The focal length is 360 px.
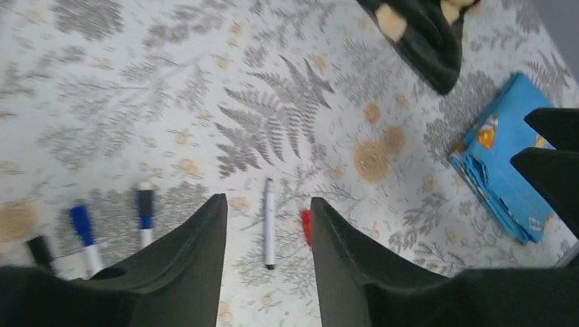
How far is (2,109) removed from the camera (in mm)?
286

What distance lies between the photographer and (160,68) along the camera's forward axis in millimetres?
336

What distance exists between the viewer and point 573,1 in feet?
1.74

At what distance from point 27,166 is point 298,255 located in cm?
24.8

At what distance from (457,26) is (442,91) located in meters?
0.09

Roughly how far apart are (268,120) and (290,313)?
0.19 m

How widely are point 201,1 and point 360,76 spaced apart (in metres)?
0.19

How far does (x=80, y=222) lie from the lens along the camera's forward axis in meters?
0.28

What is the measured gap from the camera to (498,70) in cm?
48.7

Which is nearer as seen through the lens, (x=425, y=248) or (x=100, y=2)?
(x=100, y=2)

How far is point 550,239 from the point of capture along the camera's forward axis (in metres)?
0.47

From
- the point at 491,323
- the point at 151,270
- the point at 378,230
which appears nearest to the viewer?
the point at 491,323

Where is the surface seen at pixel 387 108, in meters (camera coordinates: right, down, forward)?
(0.112, -0.064, 0.417)

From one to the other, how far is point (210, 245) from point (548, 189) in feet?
0.61

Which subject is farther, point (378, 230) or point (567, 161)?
point (378, 230)

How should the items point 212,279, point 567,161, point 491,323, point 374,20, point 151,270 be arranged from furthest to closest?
point 374,20
point 567,161
point 212,279
point 151,270
point 491,323

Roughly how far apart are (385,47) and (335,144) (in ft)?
0.46

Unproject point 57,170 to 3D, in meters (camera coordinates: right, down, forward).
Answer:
(-0.194, 0.006, 0.293)

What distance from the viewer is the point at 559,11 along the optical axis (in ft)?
1.77

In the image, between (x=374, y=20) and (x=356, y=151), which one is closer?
(x=356, y=151)

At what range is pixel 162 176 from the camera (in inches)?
12.63

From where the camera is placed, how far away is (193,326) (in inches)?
3.34

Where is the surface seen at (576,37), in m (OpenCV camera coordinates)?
(0.422, -0.186, 0.540)
